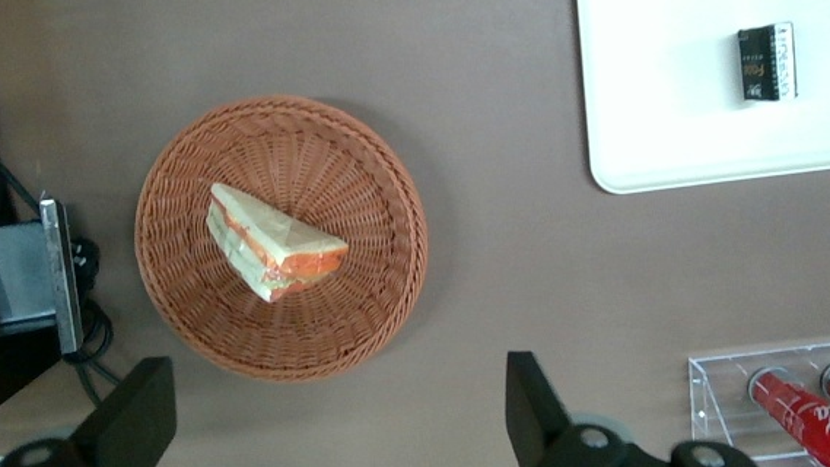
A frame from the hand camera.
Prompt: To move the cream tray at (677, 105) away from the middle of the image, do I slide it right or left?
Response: right

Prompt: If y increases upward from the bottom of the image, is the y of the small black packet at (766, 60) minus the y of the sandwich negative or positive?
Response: positive

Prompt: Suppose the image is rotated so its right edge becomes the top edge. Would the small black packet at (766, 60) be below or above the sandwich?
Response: above

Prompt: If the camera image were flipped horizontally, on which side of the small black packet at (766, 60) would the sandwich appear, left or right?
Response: right

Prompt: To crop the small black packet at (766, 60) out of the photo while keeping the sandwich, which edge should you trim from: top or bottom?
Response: top

